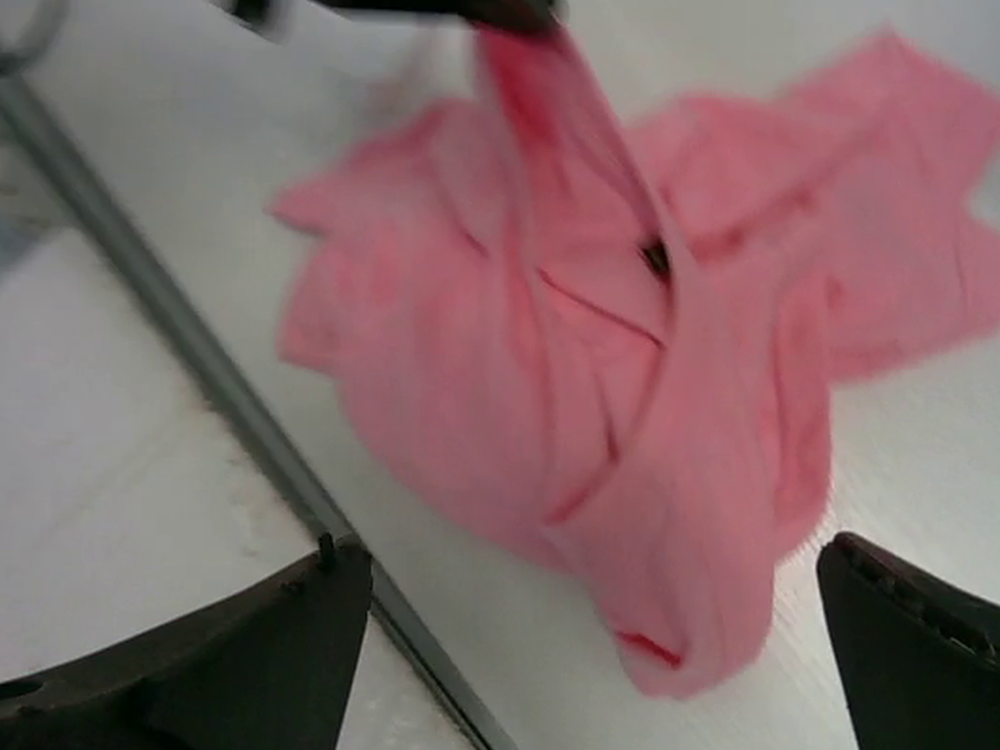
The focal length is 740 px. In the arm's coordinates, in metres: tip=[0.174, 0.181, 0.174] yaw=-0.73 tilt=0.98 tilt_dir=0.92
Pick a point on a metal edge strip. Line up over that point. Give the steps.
Metal edge strip: pixel (31, 123)
Spot straight below the gripper: (642, 544)
Offset right in the picture ≈ -0.335 m
Offset up in the picture ≈ 0.233 m
Picture right, in the arm's axes = (cos(yaw), sin(yaw)) = (cos(-0.73), sin(-0.73)) = (0.745, -0.667)
Picture up, in the arm's axes = (-sin(yaw), cos(yaw)) = (0.667, 0.745)
Move = offset right * picture right + offset up * picture up = -0.335 * (0.745, -0.667) + 0.233 * (0.667, 0.745) = (-0.094, 0.397) m
Target = tip + move = (0.174, 0.181) + (-0.094, 0.397) = (0.080, 0.578) m
Distance to move = sqrt((-0.094)^2 + 0.397^2) = 0.408 m
Lined up before moving (within 0.02 m)? 0.408 >= 0.02, so no
